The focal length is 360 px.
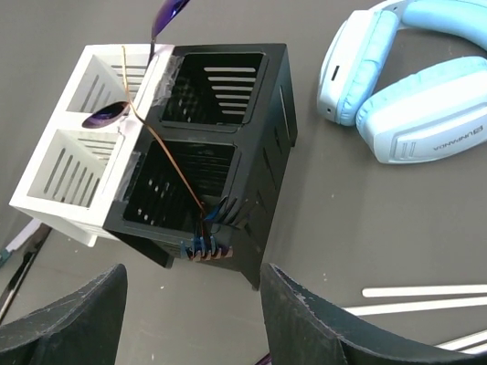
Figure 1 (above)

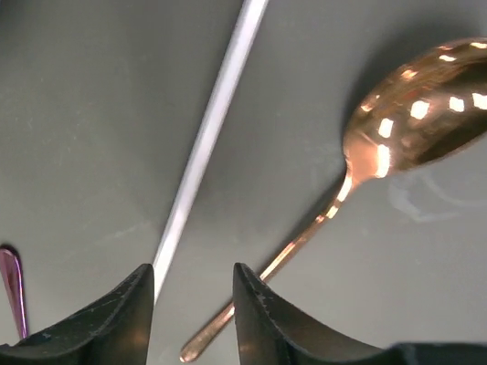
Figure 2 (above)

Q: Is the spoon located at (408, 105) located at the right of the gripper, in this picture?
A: yes
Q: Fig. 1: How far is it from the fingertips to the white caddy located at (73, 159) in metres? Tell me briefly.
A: approx 0.268 m
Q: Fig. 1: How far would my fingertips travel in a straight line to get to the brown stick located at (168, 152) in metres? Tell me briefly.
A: Looks like 0.186 m.
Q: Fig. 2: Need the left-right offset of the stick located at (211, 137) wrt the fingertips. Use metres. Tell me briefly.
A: 0.007 m right, approximately.
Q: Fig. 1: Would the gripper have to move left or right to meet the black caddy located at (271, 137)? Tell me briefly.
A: From what I can see, right.
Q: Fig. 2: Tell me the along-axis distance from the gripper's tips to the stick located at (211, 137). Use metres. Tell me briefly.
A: Looks like 0.028 m.
